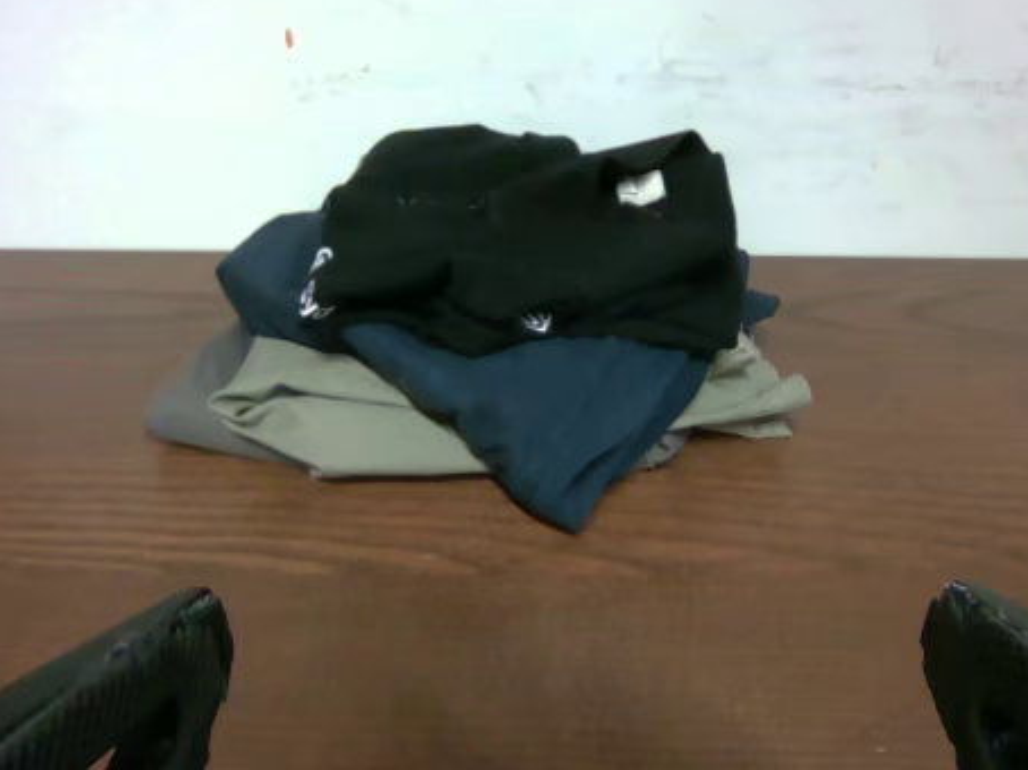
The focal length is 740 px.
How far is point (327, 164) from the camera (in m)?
0.578
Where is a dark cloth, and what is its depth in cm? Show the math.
Position in the image: (492, 252)
Opposite edges: (324, 241), (734, 241)
Span in pixels = 734 − 324 = 410 px
Actual span ≈ 20.5 cm
Depth = focal length × actual span / span in pixels = 740 × 20.5 / 410 = 37.0 cm
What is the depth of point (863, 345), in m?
0.499
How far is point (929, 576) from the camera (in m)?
0.323
